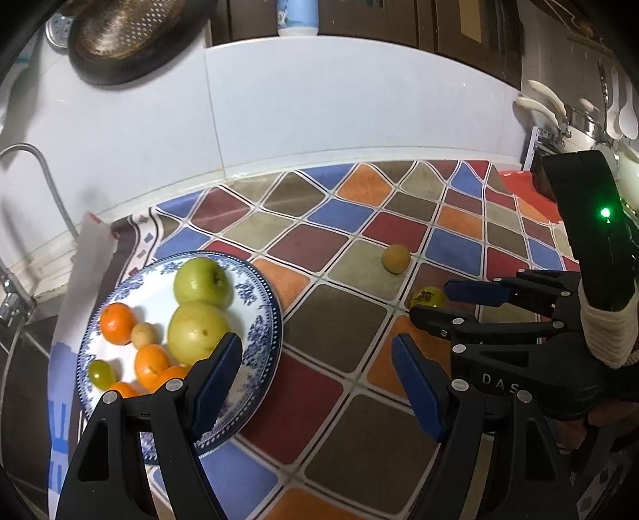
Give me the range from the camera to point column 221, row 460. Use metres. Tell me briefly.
From where the picture was taken, point column 221, row 460 is about 0.116 metres away.
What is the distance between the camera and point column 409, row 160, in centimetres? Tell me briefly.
Looking through the camera, point column 409, row 160 is about 36.3 centimetres away.
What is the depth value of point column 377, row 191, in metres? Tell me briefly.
The depth of point column 377, row 191 is 0.359 metres.
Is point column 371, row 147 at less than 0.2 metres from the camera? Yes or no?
no
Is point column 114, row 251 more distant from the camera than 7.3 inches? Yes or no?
yes
